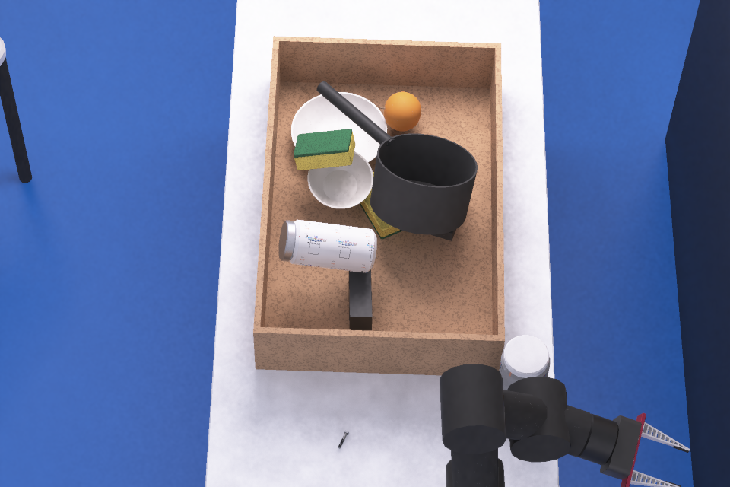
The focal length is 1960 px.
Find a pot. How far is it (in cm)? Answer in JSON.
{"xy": [416, 167], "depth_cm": 337.2}
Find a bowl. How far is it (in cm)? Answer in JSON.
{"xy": [342, 183], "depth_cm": 337.5}
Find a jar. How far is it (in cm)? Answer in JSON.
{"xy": [328, 246], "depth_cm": 318.9}
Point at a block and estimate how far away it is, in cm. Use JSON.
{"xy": [360, 300], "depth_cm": 323.0}
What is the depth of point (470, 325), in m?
3.267
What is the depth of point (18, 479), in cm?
389.6
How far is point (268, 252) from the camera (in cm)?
331.9
